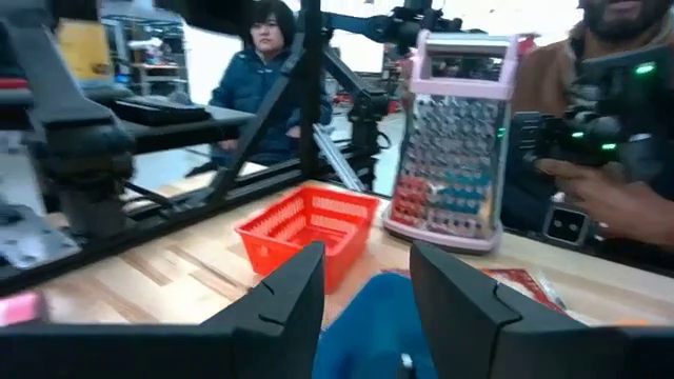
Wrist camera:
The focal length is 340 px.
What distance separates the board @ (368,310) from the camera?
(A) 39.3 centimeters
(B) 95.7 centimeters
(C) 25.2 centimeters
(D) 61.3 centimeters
C
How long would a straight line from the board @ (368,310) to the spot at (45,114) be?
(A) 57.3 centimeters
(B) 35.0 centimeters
B
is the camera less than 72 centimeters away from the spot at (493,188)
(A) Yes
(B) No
A
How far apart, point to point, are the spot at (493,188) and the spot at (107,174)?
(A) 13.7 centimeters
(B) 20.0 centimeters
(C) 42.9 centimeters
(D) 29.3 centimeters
C
